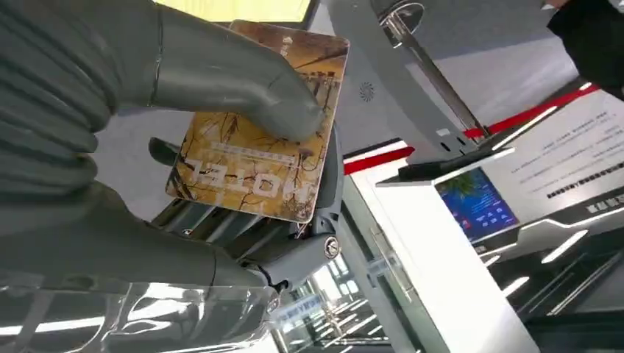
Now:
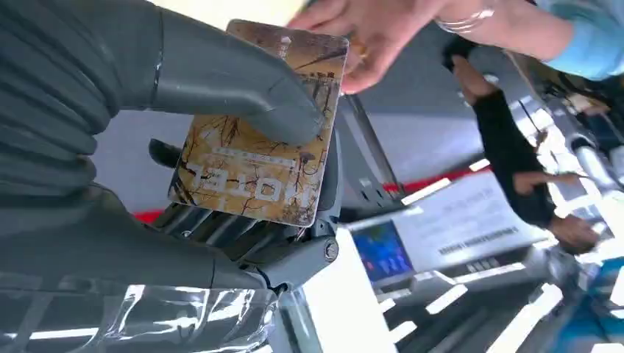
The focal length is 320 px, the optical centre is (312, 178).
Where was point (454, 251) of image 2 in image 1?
[566, 193]
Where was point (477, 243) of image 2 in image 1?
[595, 179]
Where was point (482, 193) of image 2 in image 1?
[593, 118]
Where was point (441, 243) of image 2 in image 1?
[548, 186]
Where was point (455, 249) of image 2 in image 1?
[566, 190]
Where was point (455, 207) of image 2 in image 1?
[558, 143]
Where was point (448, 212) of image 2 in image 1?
[550, 149]
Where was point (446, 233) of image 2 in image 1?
[551, 174]
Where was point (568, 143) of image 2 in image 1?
out of view
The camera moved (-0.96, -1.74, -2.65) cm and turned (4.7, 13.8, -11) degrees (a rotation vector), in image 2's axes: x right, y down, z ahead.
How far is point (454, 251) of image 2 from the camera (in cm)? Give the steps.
Same point in image 1: (566, 193)
Lens distortion: small
Without the rotation = (566, 193) rotated by (-4.7, -13.8, 11) degrees = (453, 251)
Shift in x = 453 - 454 = -1 px, too small to triangulate
Depth ≈ 697.8 cm
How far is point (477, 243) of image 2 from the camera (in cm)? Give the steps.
Same point in image 1: (595, 179)
Lens distortion: small
Without the rotation = (595, 179) rotated by (-4.7, -13.8, 11) degrees = (475, 243)
Shift in x = 475 - 477 = -2 px, too small to triangulate
Depth ≈ 654.2 cm
